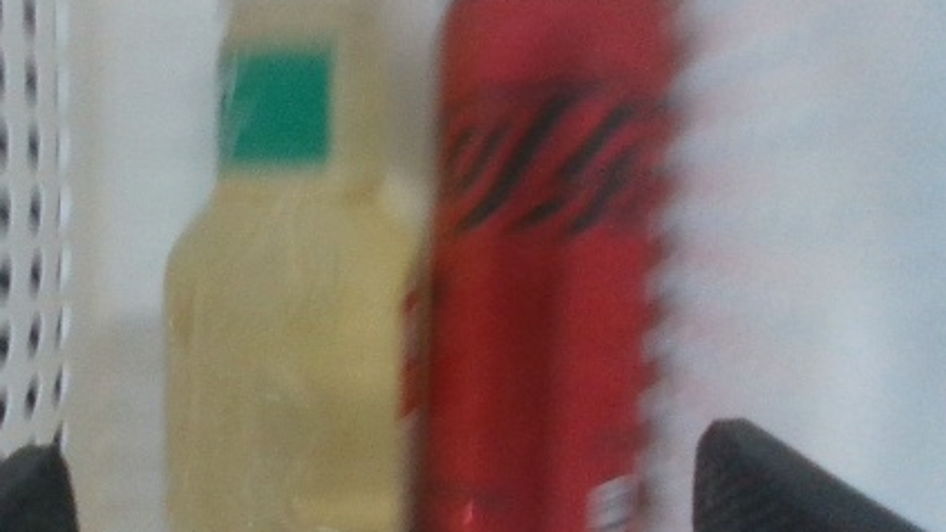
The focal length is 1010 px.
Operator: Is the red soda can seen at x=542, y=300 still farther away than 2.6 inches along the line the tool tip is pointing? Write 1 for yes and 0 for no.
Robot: 1
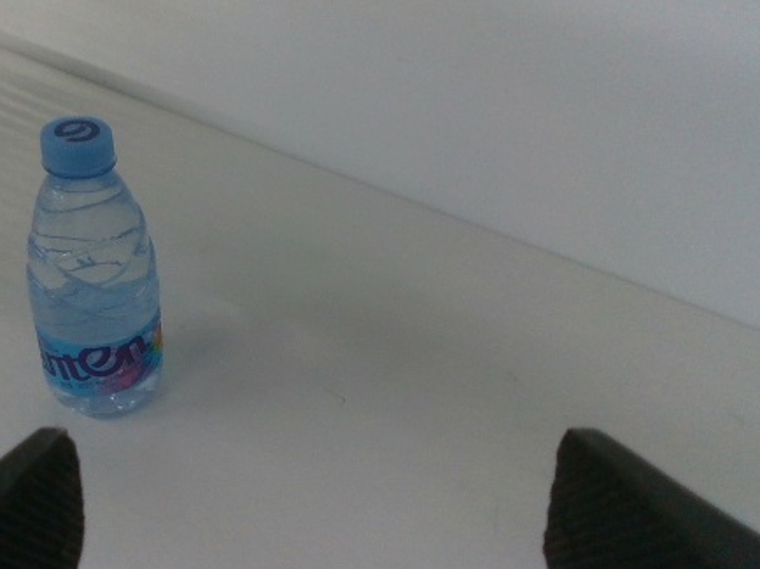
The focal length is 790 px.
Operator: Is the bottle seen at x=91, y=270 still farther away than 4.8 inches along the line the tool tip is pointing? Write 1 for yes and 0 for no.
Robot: 1
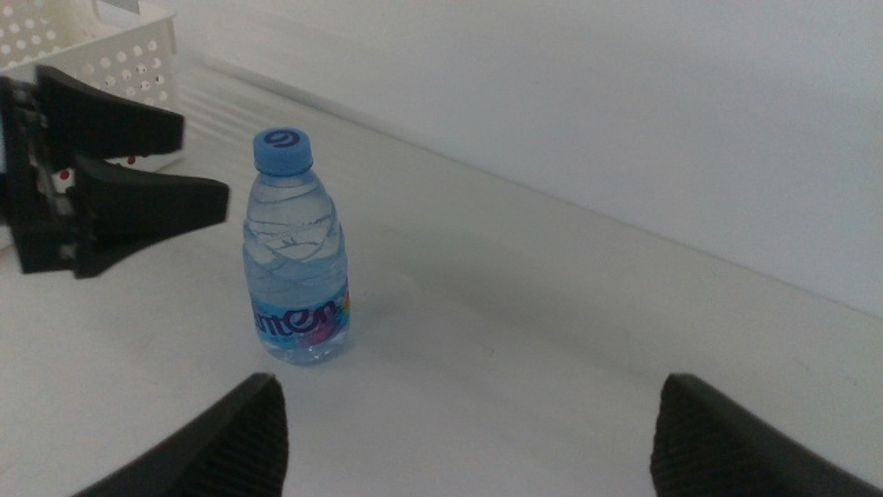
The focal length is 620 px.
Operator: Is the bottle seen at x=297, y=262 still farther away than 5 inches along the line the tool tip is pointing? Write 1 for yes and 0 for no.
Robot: 1
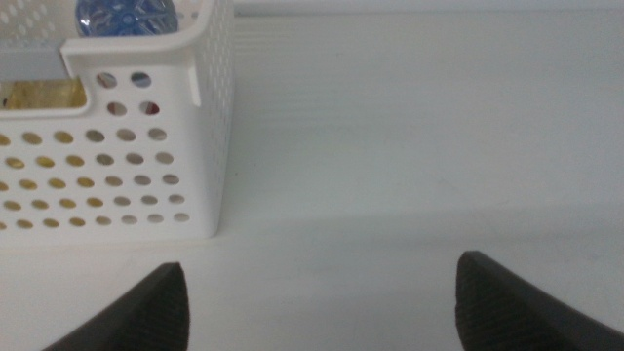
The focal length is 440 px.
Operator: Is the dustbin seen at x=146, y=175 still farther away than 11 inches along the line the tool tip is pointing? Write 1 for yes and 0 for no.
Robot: 0
